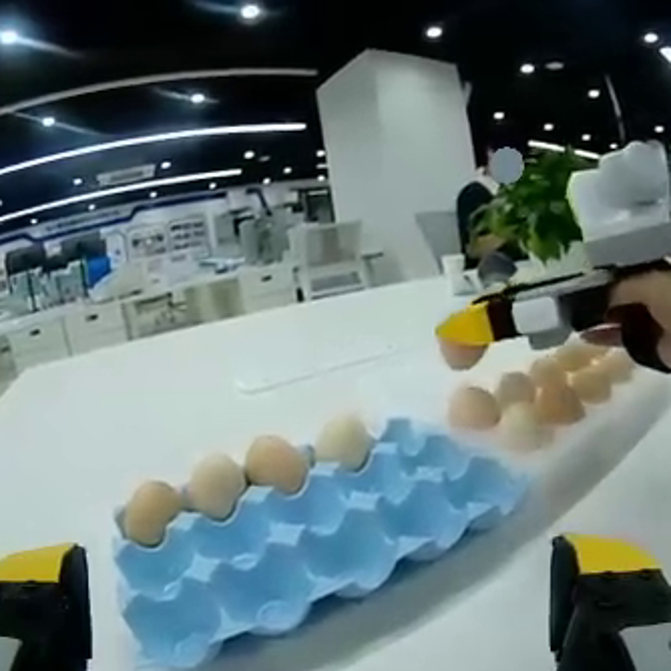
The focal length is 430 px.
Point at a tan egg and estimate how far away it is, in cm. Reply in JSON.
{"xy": [274, 463], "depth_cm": 27.3}
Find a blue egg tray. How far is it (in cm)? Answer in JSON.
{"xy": [246, 573], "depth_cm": 19.5}
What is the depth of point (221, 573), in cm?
18.9
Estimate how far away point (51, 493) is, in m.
0.343
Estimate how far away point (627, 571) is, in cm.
7.0
